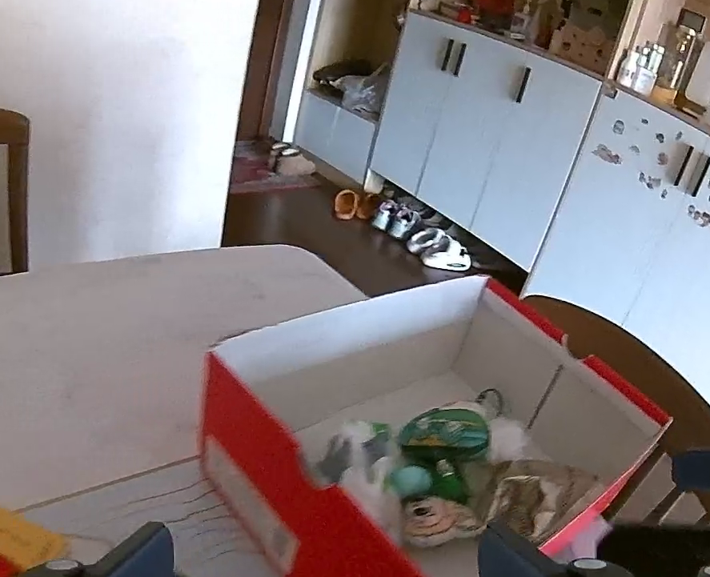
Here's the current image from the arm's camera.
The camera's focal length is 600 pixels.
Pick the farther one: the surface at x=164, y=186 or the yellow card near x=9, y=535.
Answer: The surface at x=164, y=186
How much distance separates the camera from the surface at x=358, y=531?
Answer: 0.27 m
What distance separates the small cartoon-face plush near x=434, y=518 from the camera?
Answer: 0.37 m
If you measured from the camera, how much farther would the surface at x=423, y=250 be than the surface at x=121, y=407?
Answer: 2.07 m
